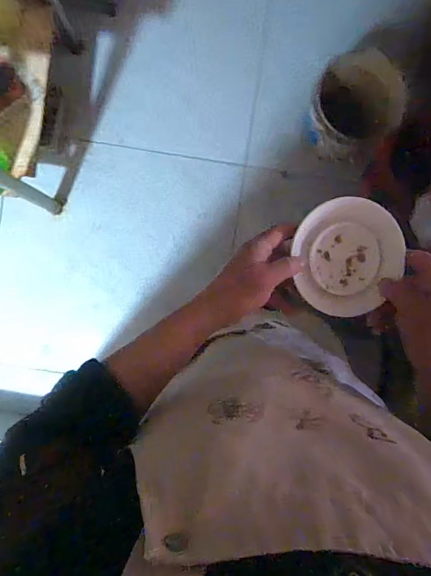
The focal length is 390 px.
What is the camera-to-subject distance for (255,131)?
1324mm

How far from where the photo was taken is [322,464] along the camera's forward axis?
0.28 metres

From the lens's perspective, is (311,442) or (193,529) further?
(311,442)

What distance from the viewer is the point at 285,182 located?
4.469 feet

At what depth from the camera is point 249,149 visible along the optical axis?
1347mm

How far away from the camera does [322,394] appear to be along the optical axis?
369mm

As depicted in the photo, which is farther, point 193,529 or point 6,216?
point 6,216

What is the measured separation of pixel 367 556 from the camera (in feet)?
0.68

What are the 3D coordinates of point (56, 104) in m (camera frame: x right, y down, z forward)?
(-0.524, -0.607, 1.301)

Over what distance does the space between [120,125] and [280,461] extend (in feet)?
4.46

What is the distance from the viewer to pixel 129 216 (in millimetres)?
1399

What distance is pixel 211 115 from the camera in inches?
53.08

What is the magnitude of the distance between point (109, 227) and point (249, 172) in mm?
537

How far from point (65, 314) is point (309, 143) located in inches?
42.29

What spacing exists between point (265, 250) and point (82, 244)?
3.781 ft

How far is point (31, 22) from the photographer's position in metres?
1.08

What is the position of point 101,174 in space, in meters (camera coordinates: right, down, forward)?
(-0.399, -0.397, 1.385)

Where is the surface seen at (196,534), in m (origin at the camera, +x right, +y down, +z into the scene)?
(-0.010, 0.129, 0.207)

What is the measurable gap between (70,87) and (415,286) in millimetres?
1294

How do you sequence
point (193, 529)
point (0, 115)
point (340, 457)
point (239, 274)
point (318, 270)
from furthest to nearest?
1. point (0, 115)
2. point (318, 270)
3. point (239, 274)
4. point (340, 457)
5. point (193, 529)

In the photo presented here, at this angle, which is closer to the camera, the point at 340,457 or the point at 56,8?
the point at 340,457

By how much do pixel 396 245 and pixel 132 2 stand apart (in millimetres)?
1261

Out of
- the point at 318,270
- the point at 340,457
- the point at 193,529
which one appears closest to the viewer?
the point at 193,529
